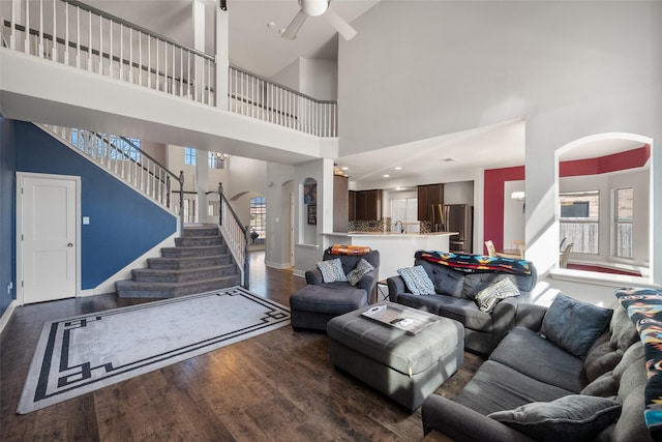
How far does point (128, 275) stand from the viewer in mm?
5156

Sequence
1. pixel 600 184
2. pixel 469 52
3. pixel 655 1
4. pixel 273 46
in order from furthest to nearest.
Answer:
pixel 273 46
pixel 600 184
pixel 469 52
pixel 655 1

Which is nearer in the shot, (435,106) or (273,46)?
(435,106)

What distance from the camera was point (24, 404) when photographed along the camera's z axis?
6.83 ft

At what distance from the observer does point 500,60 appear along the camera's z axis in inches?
149

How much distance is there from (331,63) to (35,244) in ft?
23.7

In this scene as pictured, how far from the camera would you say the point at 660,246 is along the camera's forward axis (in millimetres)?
2725

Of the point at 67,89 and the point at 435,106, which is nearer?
the point at 67,89

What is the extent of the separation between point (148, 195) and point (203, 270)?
1.85 meters

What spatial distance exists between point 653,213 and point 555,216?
764mm

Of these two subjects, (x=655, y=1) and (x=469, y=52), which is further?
(x=469, y=52)

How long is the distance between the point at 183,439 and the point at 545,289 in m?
3.97

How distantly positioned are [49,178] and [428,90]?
6.39 m

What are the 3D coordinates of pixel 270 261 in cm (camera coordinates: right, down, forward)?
(-176, 118, 802)

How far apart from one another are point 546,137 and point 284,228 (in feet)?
19.8

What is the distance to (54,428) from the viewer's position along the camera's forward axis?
6.09 feet

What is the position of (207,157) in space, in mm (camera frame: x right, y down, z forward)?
(-3354, -1712, 7457)

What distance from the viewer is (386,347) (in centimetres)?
210

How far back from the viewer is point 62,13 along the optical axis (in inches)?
214

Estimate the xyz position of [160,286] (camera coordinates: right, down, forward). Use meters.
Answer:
(-2.99, 1.14, 4.82)

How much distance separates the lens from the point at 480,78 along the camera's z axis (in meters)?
3.97

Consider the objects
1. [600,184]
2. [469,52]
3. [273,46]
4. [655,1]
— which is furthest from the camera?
[273,46]

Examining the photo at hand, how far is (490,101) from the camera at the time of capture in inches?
153
